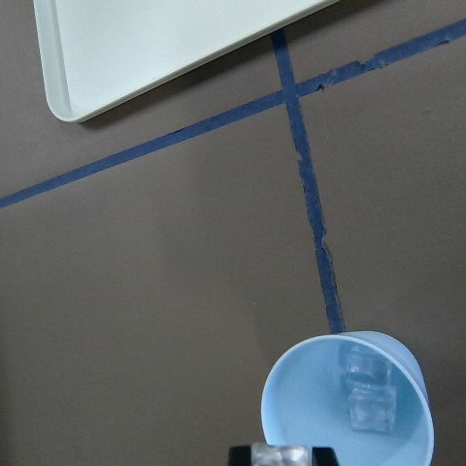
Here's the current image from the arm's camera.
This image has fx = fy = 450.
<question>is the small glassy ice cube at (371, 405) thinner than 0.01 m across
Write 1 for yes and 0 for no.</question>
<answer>0</answer>
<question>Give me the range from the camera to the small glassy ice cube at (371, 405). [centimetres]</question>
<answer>It's roughly 26 cm from the lens.</answer>
